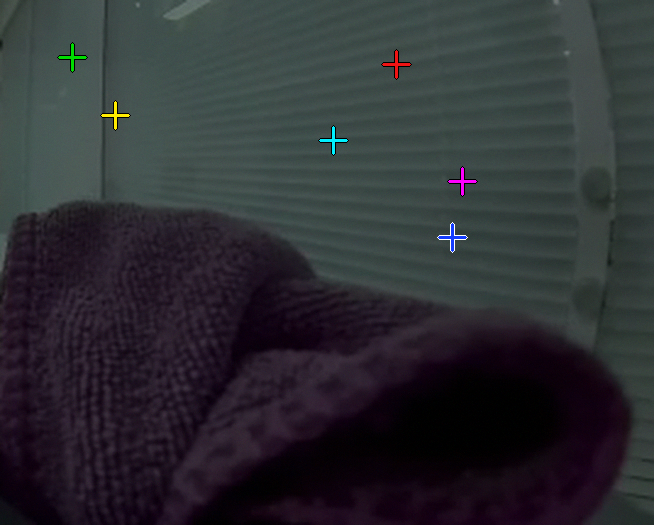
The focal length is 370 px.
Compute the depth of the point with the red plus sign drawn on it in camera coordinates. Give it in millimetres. 476 millimetres
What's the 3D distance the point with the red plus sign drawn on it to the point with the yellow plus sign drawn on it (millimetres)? 821 millimetres
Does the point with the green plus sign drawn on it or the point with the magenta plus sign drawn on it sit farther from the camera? The point with the green plus sign drawn on it
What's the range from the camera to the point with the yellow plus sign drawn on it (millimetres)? 882 millimetres
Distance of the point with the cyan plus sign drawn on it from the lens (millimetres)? 554 millimetres
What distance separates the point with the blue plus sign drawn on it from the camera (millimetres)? 498 millimetres
